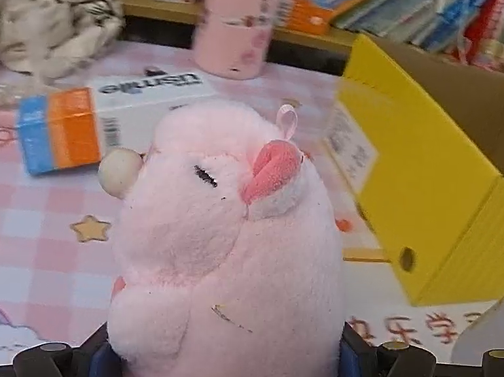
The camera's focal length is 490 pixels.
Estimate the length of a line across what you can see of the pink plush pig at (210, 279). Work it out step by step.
True size ~ 5.6 cm
Endpoints: (118, 274), (344, 287)
Size in pixels = sqrt((344 - 118)**2 + (287 - 274)**2) = 226 px
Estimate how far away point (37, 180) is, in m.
0.342
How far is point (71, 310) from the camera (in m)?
0.265
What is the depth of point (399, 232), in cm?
35.0
